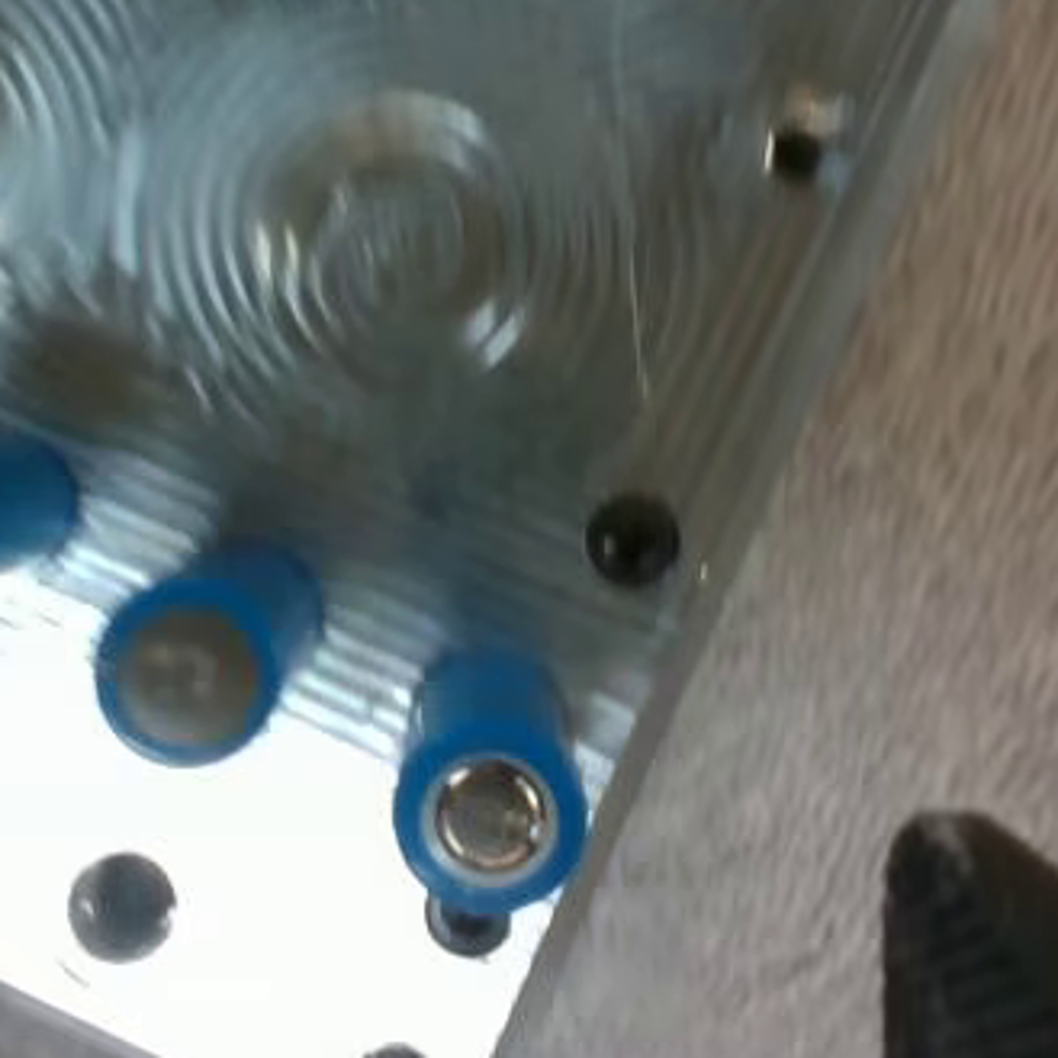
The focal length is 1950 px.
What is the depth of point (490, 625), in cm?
22.8
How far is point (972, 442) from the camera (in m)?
0.28
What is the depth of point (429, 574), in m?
0.23
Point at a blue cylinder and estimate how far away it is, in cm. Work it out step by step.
Position in the image: (200, 647)
Opposite edges: (132, 600), (278, 694)
Size in the image = √((278 − 132)² + (694 − 600)²) = 174 px
Real size ≈ 1.6 cm
Depth = focal length × real size / size in the image = 1950 × 1.6 / 174 = 17.9 cm
